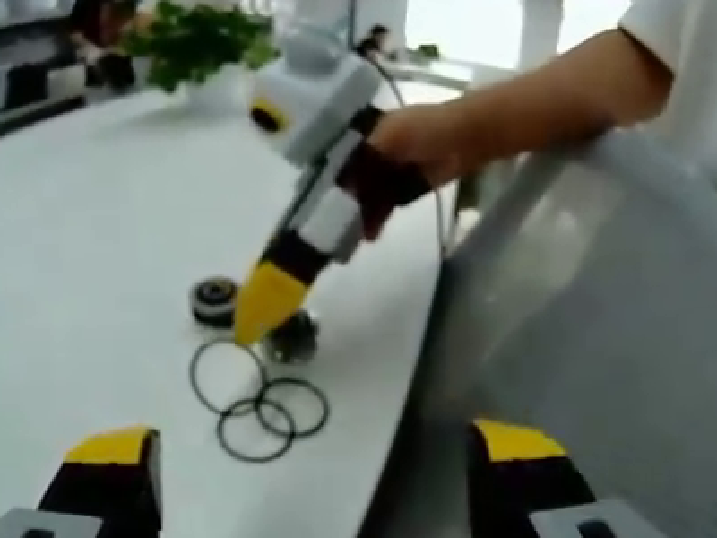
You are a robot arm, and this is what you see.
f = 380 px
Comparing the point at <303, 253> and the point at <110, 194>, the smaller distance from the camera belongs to the point at <303, 253>.
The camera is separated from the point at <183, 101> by 98.2 cm.
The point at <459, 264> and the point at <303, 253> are 21.9 cm apart.
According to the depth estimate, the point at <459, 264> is 37.3 cm from the camera.
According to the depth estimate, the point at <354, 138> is 20.4 cm from the camera.
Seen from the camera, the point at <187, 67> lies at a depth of 72.4 cm.
